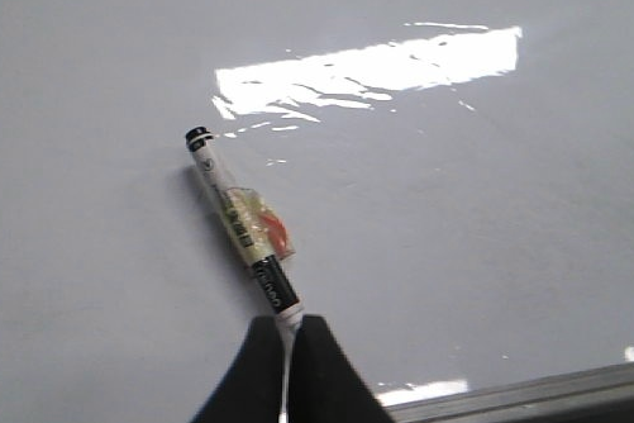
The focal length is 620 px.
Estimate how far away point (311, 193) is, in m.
0.356
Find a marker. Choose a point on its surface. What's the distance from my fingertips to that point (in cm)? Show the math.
Where the fingertips would meet: at (284, 361), depth ≈ 11.6 cm
Marker: at (244, 228), depth ≈ 31.7 cm
Ahead = object depth - fingertip depth = 31.7 - 11.6 = 20.1 cm
Right of the fingertips ≈ -2.1 cm
Down from the fingertips ≈ -1.0 cm
Straight-line distance = √(ahead² + right² + down²) = √(20.1² + (-2.1)² + (-1.0)²) = 20.2 cm
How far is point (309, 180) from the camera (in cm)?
35.9
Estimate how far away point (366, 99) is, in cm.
38.0
